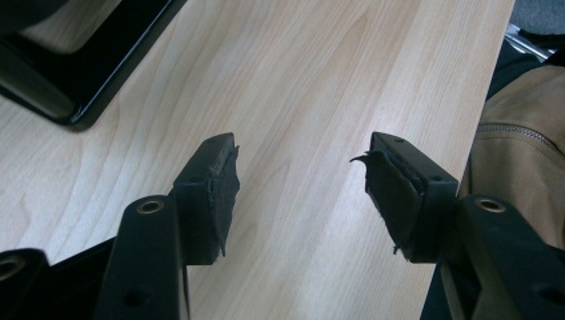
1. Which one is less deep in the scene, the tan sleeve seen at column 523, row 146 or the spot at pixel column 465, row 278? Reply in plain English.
Between the spot at pixel column 465, row 278 and the tan sleeve seen at column 523, row 146, the nearer to the camera turns out to be the spot at pixel column 465, row 278.
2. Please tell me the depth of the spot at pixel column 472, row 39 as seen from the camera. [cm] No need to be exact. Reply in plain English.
The camera sees the spot at pixel column 472, row 39 at a depth of 25 cm.
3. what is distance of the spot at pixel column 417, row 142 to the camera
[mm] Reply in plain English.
In camera coordinates, the spot at pixel column 417, row 142 has a depth of 222 mm.
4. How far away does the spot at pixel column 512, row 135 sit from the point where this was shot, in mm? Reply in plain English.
The spot at pixel column 512, row 135 is at a depth of 255 mm.
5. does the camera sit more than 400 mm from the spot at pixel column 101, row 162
no
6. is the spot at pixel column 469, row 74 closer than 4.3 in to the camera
no
